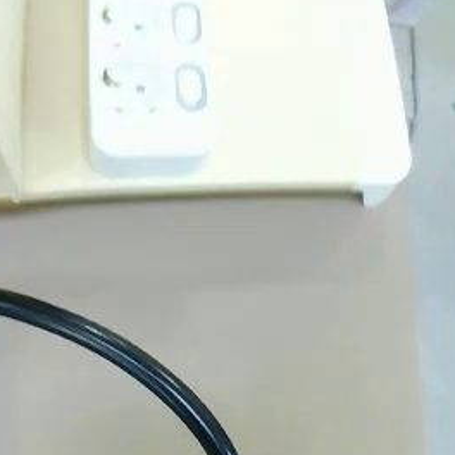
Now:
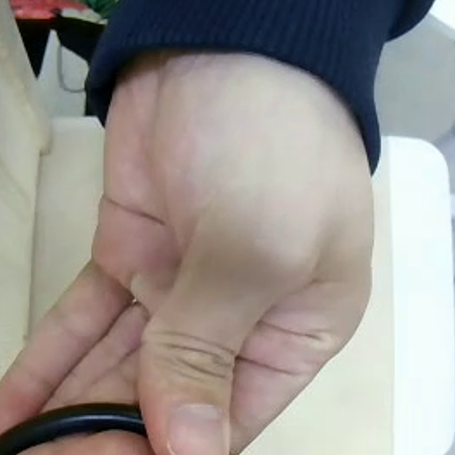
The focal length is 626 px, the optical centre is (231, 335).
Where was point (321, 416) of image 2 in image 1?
[283, 135]
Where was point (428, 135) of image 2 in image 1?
hidden
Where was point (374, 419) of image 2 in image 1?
[332, 139]
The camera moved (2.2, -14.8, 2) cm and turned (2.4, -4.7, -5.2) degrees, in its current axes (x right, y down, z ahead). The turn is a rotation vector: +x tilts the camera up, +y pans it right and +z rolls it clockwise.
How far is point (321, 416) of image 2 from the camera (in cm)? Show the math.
Match in image 1: (283, 135)
Lens distortion: too large to triangulate
Depth by eye ≈ 35.2 cm
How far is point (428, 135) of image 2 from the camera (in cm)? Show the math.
Match in image 1: hidden, so can't triangulate
Depth by eye ≈ 141.4 cm
